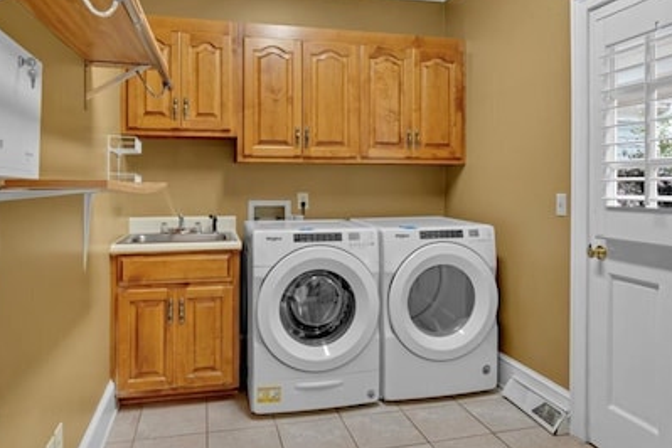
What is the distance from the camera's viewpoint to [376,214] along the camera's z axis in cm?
357

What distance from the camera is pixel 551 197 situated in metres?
2.53

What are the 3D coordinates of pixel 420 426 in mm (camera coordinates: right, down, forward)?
(409, 979, 2522)

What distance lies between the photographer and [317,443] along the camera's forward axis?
2364mm

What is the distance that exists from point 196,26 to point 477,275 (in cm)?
216

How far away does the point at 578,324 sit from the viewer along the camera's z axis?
7.70 feet

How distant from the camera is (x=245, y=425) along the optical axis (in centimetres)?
253

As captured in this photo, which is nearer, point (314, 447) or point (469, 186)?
point (314, 447)

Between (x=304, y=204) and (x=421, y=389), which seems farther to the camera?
(x=304, y=204)

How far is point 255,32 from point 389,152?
3.63 feet

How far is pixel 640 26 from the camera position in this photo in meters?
1.89

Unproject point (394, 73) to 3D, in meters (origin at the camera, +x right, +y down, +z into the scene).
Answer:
(0.38, -0.97, 3.15)

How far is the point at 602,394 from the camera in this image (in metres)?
2.24

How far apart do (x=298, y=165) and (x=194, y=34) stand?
3.50ft

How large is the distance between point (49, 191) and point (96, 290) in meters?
1.37

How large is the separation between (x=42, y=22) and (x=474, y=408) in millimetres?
2578

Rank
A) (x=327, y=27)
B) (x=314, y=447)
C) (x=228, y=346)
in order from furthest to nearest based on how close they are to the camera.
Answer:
1. (x=327, y=27)
2. (x=228, y=346)
3. (x=314, y=447)

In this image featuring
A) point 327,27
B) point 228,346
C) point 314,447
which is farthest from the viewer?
point 327,27

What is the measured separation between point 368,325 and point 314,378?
1.26 feet

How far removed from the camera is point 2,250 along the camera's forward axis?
119 centimetres

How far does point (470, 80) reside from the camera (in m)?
3.23

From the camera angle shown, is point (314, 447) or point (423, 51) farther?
point (423, 51)

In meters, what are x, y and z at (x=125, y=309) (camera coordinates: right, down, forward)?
(-1.08, 0.43, 2.60)
